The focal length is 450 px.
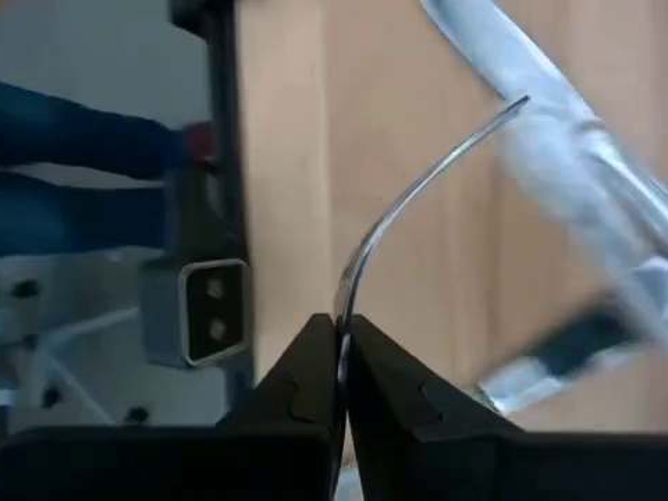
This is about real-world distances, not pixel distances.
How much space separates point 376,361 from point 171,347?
122mm

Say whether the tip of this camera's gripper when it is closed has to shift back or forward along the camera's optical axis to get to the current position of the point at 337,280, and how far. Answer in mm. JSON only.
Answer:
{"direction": "forward", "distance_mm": 95}

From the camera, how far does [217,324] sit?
194 mm

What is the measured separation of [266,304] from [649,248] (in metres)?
0.154

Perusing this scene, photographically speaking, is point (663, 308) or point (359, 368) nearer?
point (359, 368)

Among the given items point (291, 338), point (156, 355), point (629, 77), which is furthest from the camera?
point (291, 338)

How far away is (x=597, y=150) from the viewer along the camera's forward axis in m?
0.164

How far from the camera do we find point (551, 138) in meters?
0.169

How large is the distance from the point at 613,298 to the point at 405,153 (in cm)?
9.2

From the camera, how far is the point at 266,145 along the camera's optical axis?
213 mm

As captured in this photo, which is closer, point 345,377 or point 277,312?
point 345,377

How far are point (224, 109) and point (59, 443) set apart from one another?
208 mm

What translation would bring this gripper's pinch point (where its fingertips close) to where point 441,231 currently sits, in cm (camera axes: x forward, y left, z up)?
(7.7, -4.2, 2.7)

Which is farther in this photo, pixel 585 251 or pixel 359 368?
pixel 585 251

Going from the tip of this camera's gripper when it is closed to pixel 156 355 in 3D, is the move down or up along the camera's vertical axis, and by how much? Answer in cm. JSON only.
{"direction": "down", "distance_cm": 2.5}

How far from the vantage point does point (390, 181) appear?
19.3 centimetres

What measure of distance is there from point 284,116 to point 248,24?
4.9 centimetres

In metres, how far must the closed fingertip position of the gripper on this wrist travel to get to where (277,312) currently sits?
0.112

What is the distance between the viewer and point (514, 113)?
17.3 centimetres

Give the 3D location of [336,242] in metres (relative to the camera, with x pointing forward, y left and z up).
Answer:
(0.204, 0.000, 0.003)

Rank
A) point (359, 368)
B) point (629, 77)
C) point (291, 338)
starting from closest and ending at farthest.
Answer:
point (359, 368) < point (629, 77) < point (291, 338)

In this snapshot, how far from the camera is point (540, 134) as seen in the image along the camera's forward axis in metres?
0.171

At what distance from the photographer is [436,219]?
187mm

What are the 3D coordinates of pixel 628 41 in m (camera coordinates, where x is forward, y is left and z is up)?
(0.159, -0.098, 0.070)

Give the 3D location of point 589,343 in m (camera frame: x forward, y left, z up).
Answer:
(0.170, -0.091, -0.033)

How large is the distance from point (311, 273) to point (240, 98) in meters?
0.092

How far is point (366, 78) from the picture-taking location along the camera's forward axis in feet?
0.634
